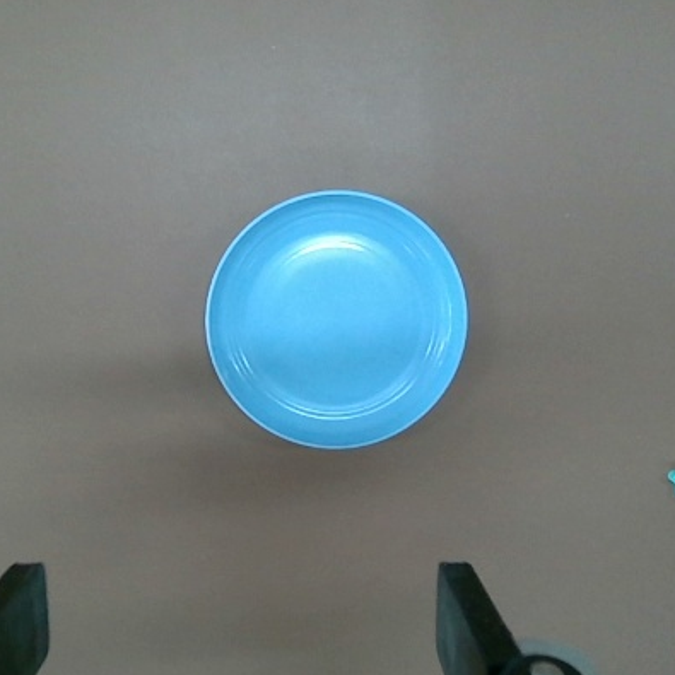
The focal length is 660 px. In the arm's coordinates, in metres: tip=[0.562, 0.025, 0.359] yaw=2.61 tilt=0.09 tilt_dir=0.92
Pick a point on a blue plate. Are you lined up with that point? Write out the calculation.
Blue plate: pixel (337, 322)
Spot straight below the gripper: (277, 323)
Offset right in the picture ≈ 0.046 m
Offset up in the picture ≈ 0.000 m
Picture right, in the arm's axes = (cos(yaw), sin(yaw)) = (cos(2.61), sin(2.61)) = (-0.862, 0.507)
Picture up, in the arm's axes = (-sin(yaw), cos(yaw)) = (-0.507, -0.862)
Move = offset right · picture right + offset up · picture up = 0.046 · (-0.862, 0.507) + 0.000 · (-0.507, -0.862) = (-0.040, 0.023) m
Target = tip + move = (0.562, 0.025) + (-0.040, 0.023) = (0.522, 0.048) m
Length of the move = √((-0.040)² + 0.023²) = 0.046 m
Lined up (within 0.02 m)? 0.046 ≥ 0.02, so no
